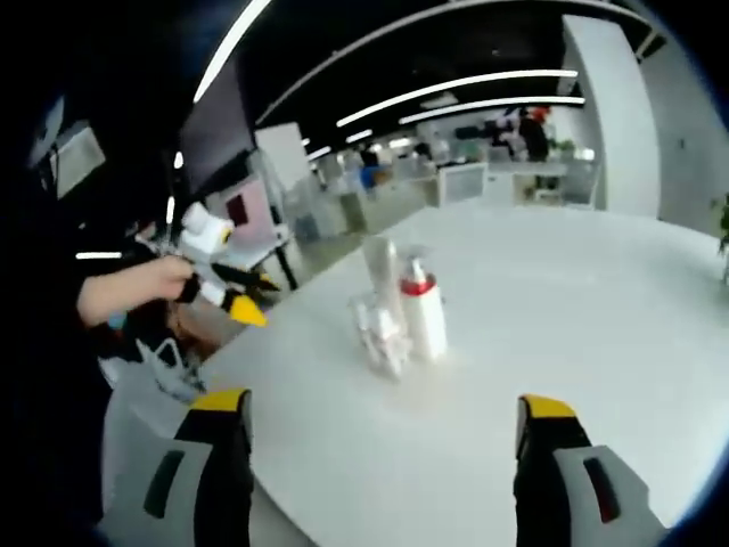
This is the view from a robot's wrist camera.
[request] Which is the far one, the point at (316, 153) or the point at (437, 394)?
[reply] The point at (316, 153) is the farther one.
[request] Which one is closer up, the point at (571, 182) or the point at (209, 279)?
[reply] The point at (209, 279), by the look of it.
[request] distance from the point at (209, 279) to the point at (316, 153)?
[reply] That's roughly 214.5 in.
